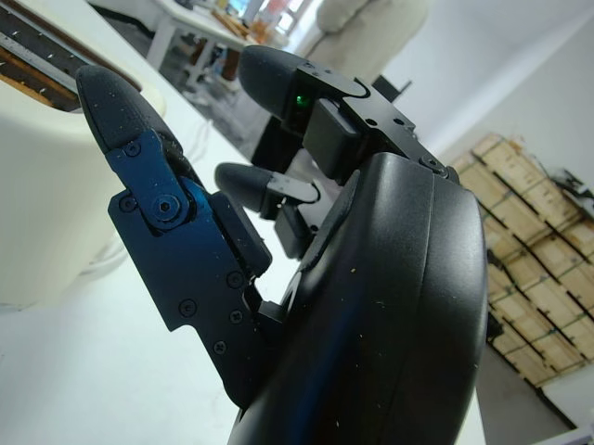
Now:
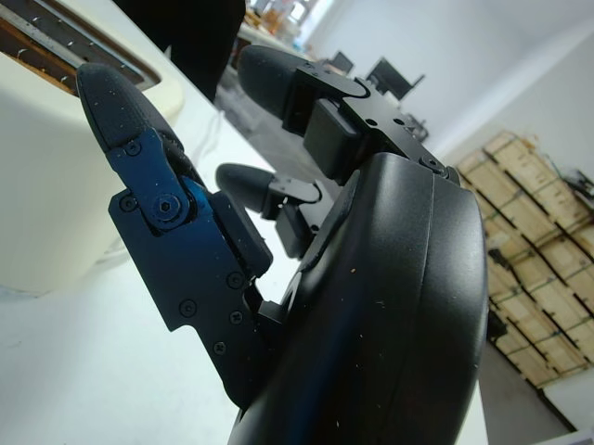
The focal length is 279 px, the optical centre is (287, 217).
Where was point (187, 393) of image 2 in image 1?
[176, 403]
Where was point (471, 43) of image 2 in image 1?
[455, 48]
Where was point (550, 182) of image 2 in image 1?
[538, 182]
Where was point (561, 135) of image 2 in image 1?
[547, 136]
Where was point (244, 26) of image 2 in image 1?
[232, 37]
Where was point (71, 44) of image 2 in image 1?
[50, 56]
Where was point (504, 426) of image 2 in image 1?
[504, 427]
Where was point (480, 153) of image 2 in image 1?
[468, 156]
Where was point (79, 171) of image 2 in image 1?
[58, 182]
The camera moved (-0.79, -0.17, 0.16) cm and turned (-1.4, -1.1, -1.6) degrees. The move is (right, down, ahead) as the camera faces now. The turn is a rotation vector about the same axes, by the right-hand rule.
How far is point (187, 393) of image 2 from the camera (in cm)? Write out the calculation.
Match in image 1: (176, 403)
Lens distortion: small
Without the rotation = (176, 403) rotated by (1.4, 1.1, 1.6) degrees = (179, 389)
Shift in x = 179 - 187 = -8 px, too small to triangulate
Depth ≈ 22.6 cm
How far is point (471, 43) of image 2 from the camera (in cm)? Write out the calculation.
Match in image 1: (455, 48)
Lens distortion: small
Without the rotation = (455, 48) rotated by (1.4, 1.1, 1.6) degrees = (470, 41)
Shift in y = 41 - 43 = -2 px, too small to triangulate
Depth ≈ 238.7 cm
